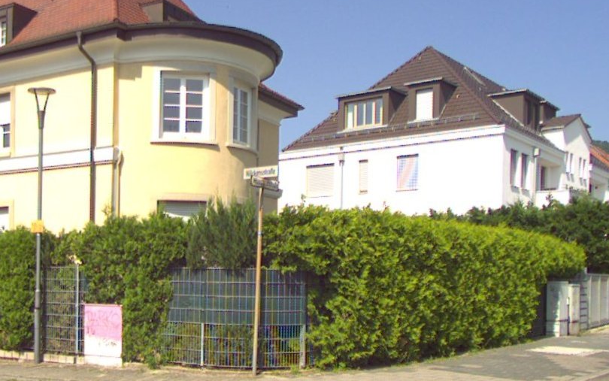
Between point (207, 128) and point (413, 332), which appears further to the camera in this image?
point (207, 128)

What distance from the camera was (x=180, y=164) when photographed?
18.3m

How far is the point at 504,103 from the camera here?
42.9 m

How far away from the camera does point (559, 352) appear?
15.2m

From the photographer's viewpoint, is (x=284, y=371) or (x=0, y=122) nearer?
(x=284, y=371)

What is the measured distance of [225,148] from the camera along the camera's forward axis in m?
18.9

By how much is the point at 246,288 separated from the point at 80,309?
122 inches

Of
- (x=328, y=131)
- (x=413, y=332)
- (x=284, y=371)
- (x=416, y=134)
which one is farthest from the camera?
(x=328, y=131)

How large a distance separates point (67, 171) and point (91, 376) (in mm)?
9221

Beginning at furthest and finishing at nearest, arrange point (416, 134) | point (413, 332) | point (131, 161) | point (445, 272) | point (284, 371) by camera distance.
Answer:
1. point (416, 134)
2. point (131, 161)
3. point (445, 272)
4. point (413, 332)
5. point (284, 371)

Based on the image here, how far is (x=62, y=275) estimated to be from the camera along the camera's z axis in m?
12.3

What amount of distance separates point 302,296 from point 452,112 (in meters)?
29.0

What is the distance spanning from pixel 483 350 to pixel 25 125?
12547 mm

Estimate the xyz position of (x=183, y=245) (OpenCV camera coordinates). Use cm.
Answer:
(-182, 78, 1128)

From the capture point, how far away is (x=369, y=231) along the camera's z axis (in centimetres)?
1212

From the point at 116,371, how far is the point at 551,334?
1327 cm

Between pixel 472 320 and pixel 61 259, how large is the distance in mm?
7972

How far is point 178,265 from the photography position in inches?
443

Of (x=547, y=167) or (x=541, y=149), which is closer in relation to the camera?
(x=541, y=149)

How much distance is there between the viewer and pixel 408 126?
130ft

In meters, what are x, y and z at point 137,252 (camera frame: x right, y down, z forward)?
(-2.57, 0.90, 11.44)

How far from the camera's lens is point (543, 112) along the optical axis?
44527mm

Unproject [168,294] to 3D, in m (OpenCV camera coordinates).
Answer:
(-2.05, 1.53, 11.29)
